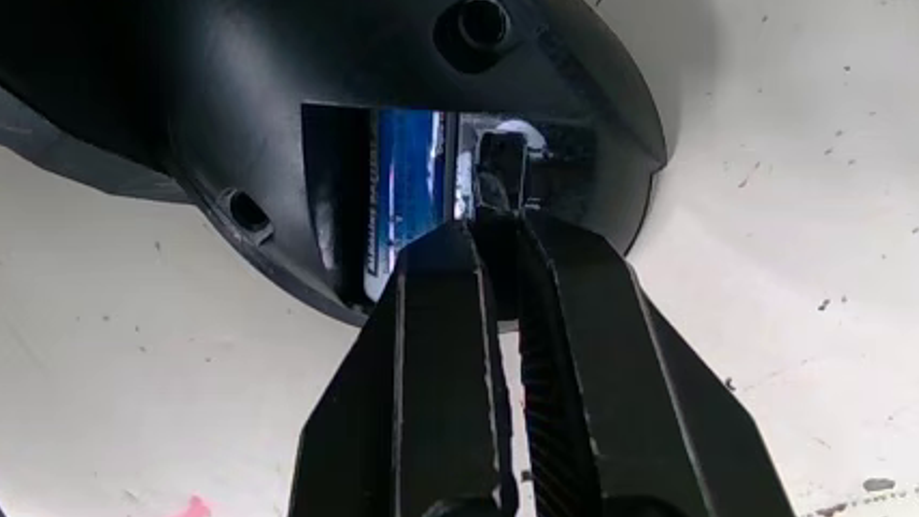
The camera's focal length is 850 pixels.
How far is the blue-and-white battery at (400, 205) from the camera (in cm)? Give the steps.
Actual size ≈ 1.1 cm
Opposite edges: (370, 204), (449, 208)
Size in pixels = √((449 - 370)² + (208 - 204)²) = 79 px
Depth = focal length · actual size / size in pixels = 850 · 1.1 / 79 = 11.8 cm
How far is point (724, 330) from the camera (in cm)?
13.2
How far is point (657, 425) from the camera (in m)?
0.064
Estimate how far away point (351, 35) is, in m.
0.100
